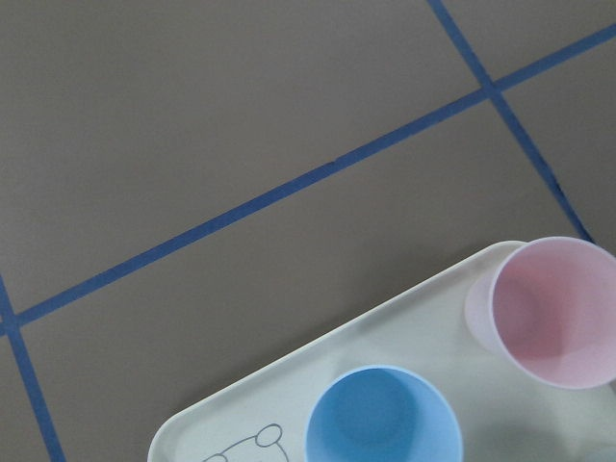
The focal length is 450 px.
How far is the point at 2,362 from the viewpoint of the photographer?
0.321 m

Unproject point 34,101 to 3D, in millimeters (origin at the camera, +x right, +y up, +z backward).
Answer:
(-221, 106, -358)

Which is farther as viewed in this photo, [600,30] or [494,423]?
[600,30]

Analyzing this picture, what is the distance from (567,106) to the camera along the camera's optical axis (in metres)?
0.333

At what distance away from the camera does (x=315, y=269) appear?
32.1cm

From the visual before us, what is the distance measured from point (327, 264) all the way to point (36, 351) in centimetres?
21.9

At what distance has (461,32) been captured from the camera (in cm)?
34.9

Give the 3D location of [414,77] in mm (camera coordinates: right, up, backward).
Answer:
(81, 120, -344)

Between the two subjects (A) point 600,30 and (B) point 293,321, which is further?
(A) point 600,30

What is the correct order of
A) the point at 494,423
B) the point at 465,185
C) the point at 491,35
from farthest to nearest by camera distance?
the point at 491,35
the point at 465,185
the point at 494,423

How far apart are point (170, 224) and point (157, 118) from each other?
0.282 ft

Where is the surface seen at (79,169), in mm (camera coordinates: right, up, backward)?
(-177, 49, -345)

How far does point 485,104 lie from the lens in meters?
0.337

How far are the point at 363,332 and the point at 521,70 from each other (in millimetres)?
231

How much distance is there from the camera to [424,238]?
0.321 metres

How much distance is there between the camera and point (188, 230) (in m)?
0.332

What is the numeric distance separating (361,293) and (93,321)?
0.636 ft

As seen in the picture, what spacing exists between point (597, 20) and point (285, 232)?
0.959 ft

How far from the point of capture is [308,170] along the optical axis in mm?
335

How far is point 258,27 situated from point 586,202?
28.2cm

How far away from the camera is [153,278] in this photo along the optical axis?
0.327 meters

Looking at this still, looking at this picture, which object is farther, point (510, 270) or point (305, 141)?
point (305, 141)

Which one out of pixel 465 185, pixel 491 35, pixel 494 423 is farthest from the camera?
pixel 491 35
